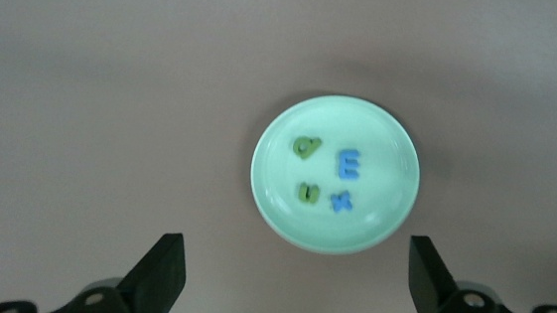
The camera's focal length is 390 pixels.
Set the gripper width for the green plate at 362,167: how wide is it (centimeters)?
20

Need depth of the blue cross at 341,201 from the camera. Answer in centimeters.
48

